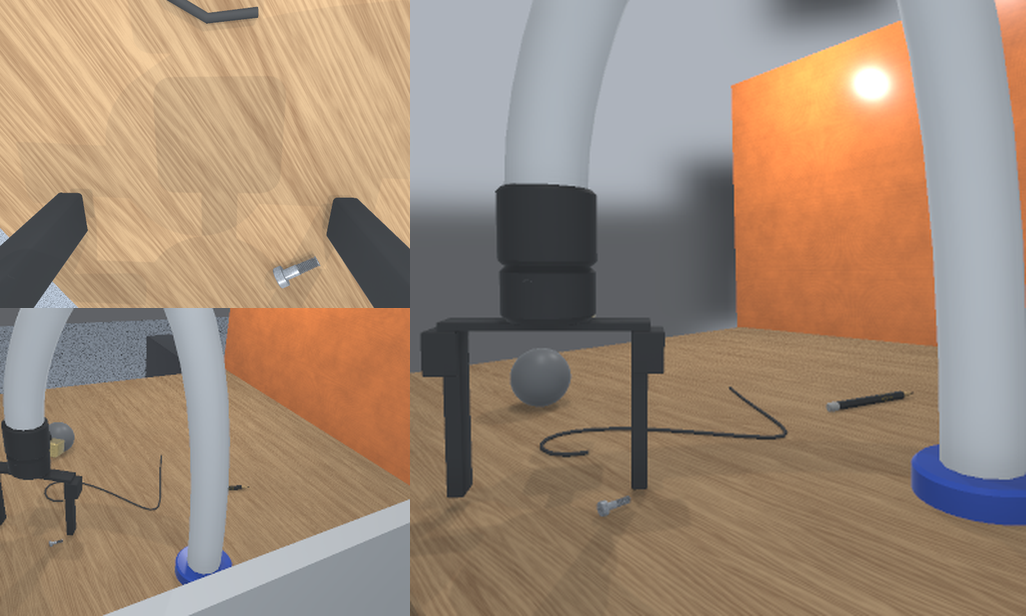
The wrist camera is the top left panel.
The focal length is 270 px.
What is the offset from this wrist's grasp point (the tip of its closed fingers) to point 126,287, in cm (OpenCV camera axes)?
(-4.3, 4.5, 2.6)

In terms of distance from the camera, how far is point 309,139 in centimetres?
11.4

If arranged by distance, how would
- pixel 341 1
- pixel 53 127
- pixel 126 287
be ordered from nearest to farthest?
pixel 341 1 < pixel 53 127 < pixel 126 287

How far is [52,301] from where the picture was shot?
1353 millimetres

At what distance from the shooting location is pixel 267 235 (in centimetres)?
13.0

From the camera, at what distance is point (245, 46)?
0.103 metres

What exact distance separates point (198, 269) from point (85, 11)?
0.127 m

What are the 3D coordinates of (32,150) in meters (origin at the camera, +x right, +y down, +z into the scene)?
(-0.079, -0.001, 0.123)

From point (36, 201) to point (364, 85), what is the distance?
0.156m

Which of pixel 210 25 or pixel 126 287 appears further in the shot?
pixel 126 287

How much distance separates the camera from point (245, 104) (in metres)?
0.111

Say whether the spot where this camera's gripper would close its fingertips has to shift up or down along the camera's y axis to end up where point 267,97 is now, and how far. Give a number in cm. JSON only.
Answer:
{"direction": "up", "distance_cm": 5.0}

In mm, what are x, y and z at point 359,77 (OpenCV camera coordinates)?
(61, -30, 105)

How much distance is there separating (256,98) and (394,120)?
5.7 cm

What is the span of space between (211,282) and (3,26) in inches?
5.84

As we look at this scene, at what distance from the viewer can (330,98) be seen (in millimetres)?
108

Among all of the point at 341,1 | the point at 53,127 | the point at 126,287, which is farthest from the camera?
the point at 126,287

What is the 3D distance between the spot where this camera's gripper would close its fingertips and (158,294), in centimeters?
6.1

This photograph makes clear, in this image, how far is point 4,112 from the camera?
11.8 centimetres

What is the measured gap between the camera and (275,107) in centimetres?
11.0

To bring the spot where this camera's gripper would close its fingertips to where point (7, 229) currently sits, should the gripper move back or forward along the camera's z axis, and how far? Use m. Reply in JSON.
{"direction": "forward", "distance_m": 0.018}

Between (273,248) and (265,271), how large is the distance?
0.014 meters

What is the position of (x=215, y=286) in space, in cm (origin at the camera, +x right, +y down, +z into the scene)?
(0.6, 7.0, 14.1)

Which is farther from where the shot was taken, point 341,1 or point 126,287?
point 126,287

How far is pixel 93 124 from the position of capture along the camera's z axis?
0.117 meters

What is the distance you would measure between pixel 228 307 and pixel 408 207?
0.336 ft

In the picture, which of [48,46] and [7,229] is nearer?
[48,46]
